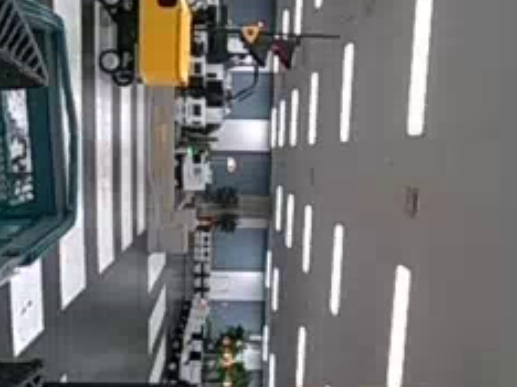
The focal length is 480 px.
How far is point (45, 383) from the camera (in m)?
2.736
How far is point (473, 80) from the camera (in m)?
3.158
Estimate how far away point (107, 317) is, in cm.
441.5
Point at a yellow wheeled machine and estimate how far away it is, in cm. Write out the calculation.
Position in the image: (151, 14)
Edges: (118, 35), (191, 35)
Apparent span = 191 - 118 = 73 px
Real span ≈ 60.9 cm
Depth = focal length × real span / apparent span = 480 × 60.9 / 73 = 400.4 cm
